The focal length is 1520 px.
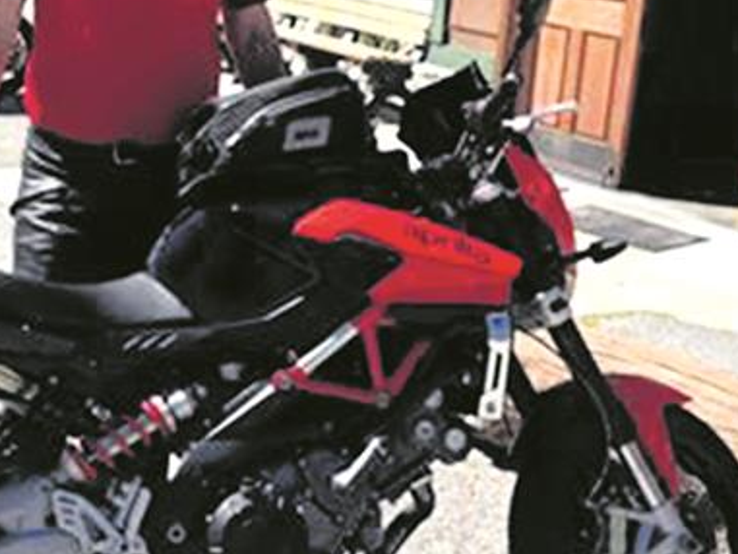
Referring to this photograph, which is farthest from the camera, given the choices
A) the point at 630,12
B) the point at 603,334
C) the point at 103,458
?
the point at 630,12

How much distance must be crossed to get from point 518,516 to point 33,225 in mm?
1304

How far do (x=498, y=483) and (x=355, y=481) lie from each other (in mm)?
1757

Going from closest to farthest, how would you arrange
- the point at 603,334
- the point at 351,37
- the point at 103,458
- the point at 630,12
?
1. the point at 103,458
2. the point at 603,334
3. the point at 630,12
4. the point at 351,37

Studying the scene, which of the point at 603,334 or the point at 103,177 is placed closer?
the point at 103,177

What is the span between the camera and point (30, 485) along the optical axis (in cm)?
304

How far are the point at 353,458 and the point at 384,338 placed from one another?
0.26 metres

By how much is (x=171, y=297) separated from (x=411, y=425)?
22.8 inches

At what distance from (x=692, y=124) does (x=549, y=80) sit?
1.31 m

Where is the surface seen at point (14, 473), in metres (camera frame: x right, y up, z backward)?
(-0.72, -0.40, -3.06)

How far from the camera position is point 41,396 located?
306 cm

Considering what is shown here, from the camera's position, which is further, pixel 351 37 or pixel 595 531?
pixel 351 37

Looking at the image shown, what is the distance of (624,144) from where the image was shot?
8.97m

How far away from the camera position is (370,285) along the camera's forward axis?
10.1 ft

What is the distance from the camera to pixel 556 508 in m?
3.44

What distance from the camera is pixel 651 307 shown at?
6.86m

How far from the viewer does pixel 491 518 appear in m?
4.60

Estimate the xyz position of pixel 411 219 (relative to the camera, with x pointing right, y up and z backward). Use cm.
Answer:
(9, 12, -309)

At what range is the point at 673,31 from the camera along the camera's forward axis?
9.85m

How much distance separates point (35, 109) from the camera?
11.3 ft

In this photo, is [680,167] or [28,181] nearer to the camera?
[28,181]

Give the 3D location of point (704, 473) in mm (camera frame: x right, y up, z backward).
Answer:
(761, -447, -3548)

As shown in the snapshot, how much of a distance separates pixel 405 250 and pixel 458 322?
0.73 feet
